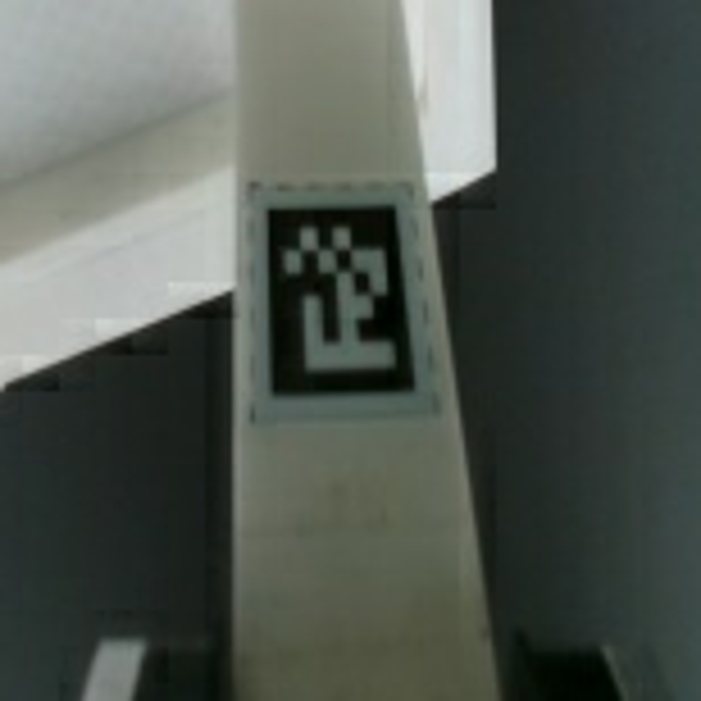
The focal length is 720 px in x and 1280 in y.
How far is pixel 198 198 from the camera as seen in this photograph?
0.229 meters

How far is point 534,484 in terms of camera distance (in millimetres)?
357

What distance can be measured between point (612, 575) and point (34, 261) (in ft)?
1.004

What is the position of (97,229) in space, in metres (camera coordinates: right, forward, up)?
(-0.081, 0.228, 0.022)

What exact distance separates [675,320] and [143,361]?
23.2cm

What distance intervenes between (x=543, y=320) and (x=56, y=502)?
0.219 meters

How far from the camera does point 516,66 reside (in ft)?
0.861

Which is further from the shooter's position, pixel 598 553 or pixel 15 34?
pixel 598 553

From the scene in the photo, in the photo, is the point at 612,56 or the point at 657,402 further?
the point at 657,402

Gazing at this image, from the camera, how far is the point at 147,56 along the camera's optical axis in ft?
0.770

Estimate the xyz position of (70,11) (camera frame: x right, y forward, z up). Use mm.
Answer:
(-89, 225, 61)

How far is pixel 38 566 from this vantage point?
0.332 m

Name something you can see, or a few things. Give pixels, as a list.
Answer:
- short square white plastic leg (343, 493)

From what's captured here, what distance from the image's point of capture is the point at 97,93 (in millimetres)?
237

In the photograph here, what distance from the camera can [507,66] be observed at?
0.262 m

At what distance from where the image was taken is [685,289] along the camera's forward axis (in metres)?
0.320

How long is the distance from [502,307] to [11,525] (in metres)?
0.223

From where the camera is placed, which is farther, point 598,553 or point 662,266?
point 598,553
